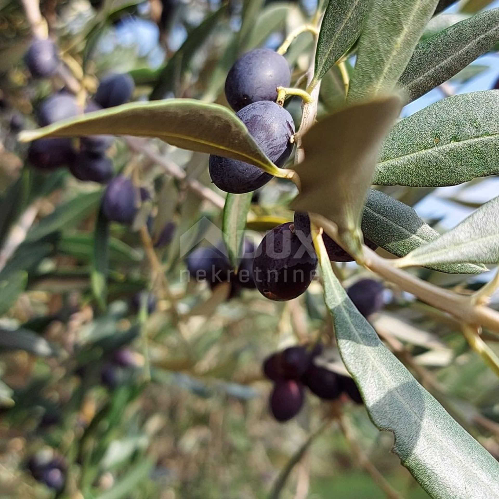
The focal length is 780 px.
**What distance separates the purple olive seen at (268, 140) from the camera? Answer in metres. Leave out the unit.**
0.162

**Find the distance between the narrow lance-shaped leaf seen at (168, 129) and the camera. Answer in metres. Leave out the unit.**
0.143

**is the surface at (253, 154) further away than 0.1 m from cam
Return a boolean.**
True

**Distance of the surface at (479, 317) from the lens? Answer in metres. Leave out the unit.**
0.152

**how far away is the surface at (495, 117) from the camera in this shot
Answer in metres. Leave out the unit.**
0.160

